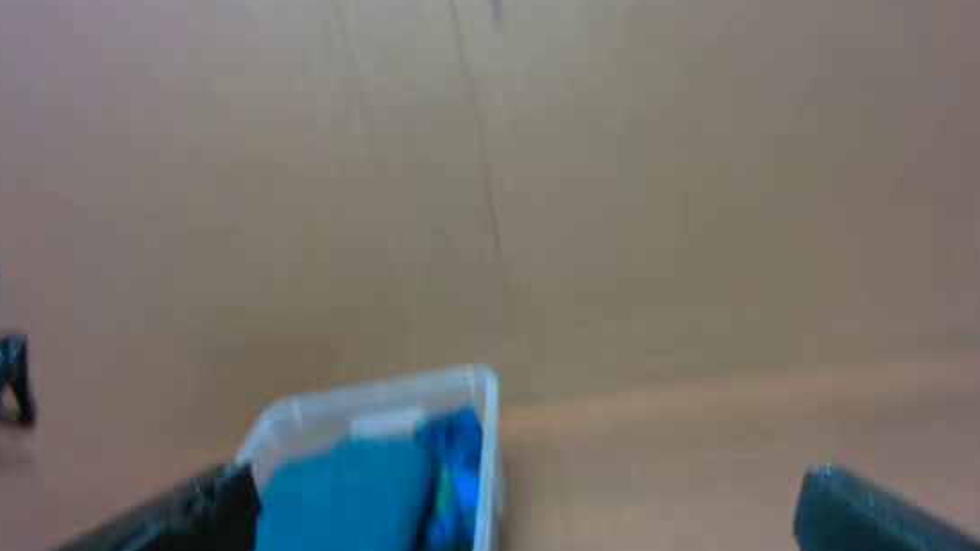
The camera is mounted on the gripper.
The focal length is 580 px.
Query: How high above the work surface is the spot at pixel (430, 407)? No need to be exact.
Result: 105mm
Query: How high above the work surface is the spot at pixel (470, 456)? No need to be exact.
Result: 77mm
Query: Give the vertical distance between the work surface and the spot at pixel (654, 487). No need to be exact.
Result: 0mm
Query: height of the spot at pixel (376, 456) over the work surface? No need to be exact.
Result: 120mm
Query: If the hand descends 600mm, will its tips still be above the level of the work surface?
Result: no
